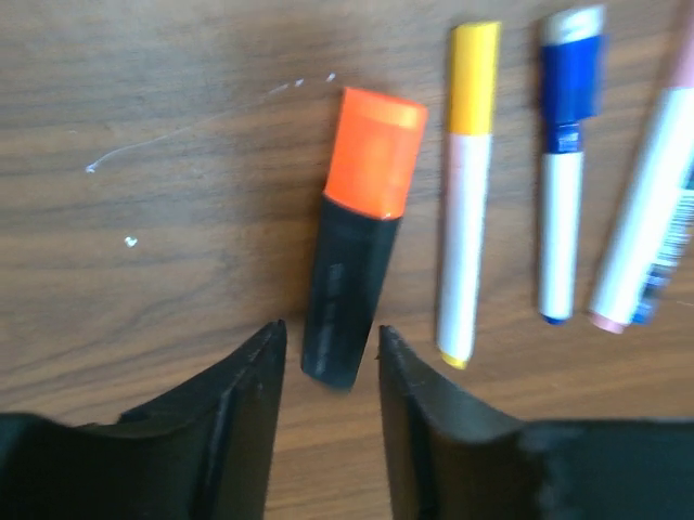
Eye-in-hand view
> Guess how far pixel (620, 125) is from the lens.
about 14.2cm
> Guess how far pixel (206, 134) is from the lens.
about 13.0cm
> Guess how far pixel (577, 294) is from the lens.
about 17.3cm
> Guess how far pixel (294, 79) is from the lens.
about 12.6cm
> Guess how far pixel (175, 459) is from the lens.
about 5.3cm
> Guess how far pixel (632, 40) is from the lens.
about 13.0cm
